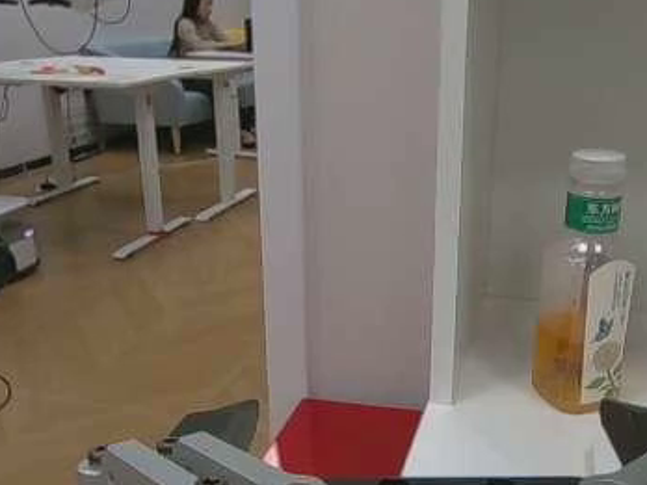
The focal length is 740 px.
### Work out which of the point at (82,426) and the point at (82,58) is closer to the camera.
Going with the point at (82,426).

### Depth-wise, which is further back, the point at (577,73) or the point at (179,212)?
The point at (179,212) is further.

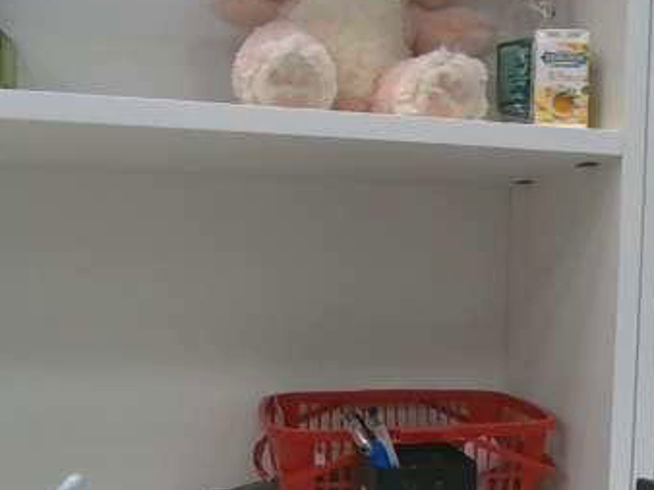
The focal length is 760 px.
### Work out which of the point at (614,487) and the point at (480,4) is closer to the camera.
Going with the point at (614,487).

